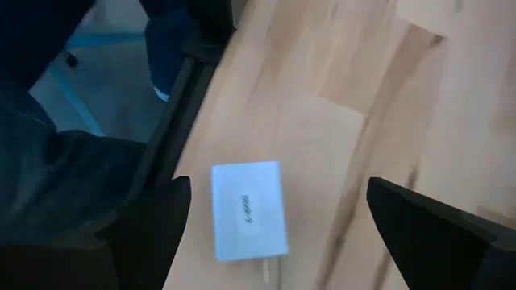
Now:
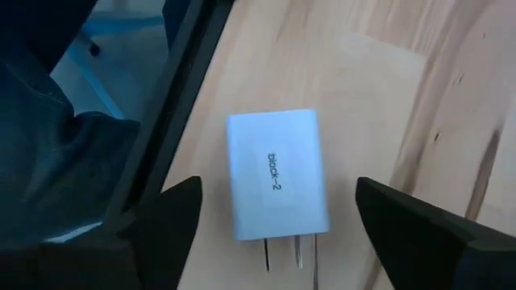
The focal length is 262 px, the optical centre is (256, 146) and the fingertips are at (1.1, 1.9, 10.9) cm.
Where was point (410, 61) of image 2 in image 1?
[351, 118]
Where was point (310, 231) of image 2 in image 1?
[272, 253]
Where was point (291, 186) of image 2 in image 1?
[259, 220]
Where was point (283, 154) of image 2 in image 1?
[254, 196]
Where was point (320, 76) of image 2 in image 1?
[284, 127]
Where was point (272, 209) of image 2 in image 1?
[244, 237]
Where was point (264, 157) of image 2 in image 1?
[239, 198]
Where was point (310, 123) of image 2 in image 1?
[274, 172]
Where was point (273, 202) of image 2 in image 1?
[245, 231]
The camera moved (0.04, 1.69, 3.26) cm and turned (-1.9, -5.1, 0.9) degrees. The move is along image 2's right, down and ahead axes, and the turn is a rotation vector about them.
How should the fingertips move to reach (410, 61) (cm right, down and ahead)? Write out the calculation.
Match in image 1: (351, 118)
Lens distortion: small
With the camera's turn undone = (351, 118) rotated by (1.9, 5.1, -0.9) degrees = (378, 106)
Disparity in y = 106 - 61 = 45 px
Pixels from centre = 106 - 146 = -40 px
Depth = (focal length · move down - pixels from centre · move ahead) / disparity = (262 · 1.69 - (-40) · 3.26) / 45 = (442.78 - (-130.4)) / 45 = 573.18 / 45 = 12.7 cm
Right of the camera ≈ 7.6 cm
Down from the camera ≈ -4.2 cm
From the fingertips = (right, down, depth) - fingertips = (7.6, -4.2, 12.7) - (1.1, 1.9, 10.9) = (6.5, -6.1, 1.8) cm
Between the fingers? no
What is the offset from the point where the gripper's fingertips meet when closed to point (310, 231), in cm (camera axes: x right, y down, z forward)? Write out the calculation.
Match in image 1: (272, 253)
Lens distortion: small
With the camera's turn undone = (272, 253) rotated by (1.9, 5.1, -0.9) degrees = (297, 244)
Disparity in x = 297 - 310 = -13 px
Pixels from centre = 297 - 256 = 41 px
Depth = (focal length · move right - pixels from centre · move ahead) / disparity = (262 · 0.04 - 41 · 3.26) / (-13) = (10.48 - 133.66) / (-13) = -123.18 / (-13) = 9.5 cm
Right of the camera = (x - centre x) · depth / focal length = (310 - 256) · 9.5 / 262 = 2.0 cm
Down from the camera = (y - centre y) · depth / focal length = (231 - 146) · 9.5 / 262 = 3.1 cm
From the fingertips = (right, down, depth) - fingertips = (2.0, 3.1, 9.5) - (1.1, 1.9, 10.9) = (0.9, 1.2, -1.4) cm
Between the fingers? yes
